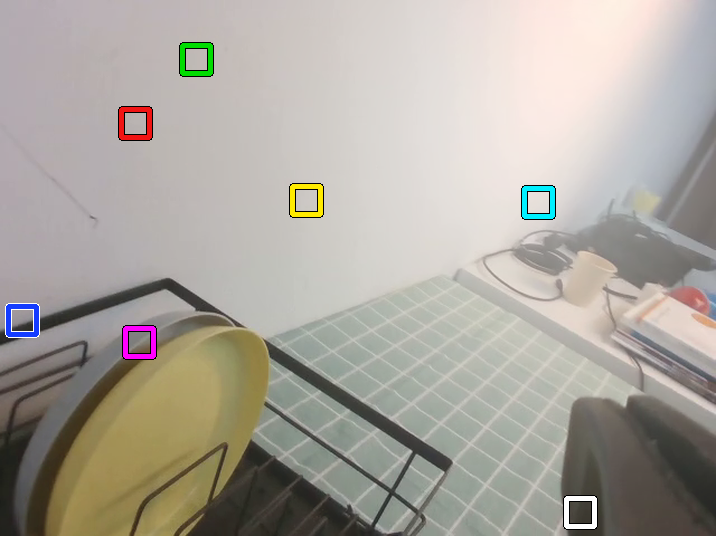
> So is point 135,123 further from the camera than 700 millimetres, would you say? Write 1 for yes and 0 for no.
0
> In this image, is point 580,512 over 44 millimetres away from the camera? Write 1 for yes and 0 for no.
1
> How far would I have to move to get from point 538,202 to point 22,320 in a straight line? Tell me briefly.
Estimated: 974 millimetres.
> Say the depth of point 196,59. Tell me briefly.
Approximately 508 millimetres.
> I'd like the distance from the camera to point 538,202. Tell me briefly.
1266 millimetres or so.
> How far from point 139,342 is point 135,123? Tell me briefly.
Close to 192 millimetres.
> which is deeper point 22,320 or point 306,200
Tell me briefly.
Point 306,200 is deeper.
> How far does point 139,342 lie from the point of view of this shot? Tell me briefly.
Roughly 376 millimetres from the viewpoint.
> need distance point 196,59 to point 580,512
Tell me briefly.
I get 473 millimetres.
